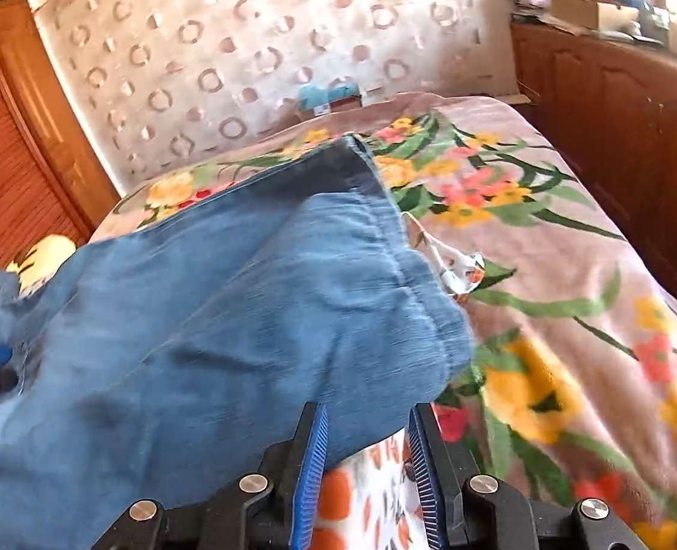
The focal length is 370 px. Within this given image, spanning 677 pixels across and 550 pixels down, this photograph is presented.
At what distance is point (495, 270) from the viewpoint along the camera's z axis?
0.537m

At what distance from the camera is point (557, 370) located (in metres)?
0.378

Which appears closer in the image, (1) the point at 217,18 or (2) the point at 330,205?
(2) the point at 330,205

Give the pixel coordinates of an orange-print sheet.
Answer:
[371,519]

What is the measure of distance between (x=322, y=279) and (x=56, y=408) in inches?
6.78

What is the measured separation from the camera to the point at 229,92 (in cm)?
175.8

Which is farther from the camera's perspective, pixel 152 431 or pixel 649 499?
pixel 649 499

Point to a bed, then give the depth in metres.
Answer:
(581,283), 0.460 metres

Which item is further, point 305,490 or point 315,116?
point 315,116

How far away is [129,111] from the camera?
1.759 m

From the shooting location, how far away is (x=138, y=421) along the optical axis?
5.73 inches

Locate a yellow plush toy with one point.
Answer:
(43, 259)

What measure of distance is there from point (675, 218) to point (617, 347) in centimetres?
82.3

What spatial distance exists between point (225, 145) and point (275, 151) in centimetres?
96.2

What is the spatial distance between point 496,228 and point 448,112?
632 millimetres

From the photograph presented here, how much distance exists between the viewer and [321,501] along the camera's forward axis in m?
0.121

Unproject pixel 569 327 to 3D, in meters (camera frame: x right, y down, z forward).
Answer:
(0.299, 0.062, 0.413)

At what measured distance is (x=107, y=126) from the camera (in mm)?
1791

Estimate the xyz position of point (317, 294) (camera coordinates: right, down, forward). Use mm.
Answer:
(-10, 9, 172)

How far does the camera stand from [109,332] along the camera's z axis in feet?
0.684
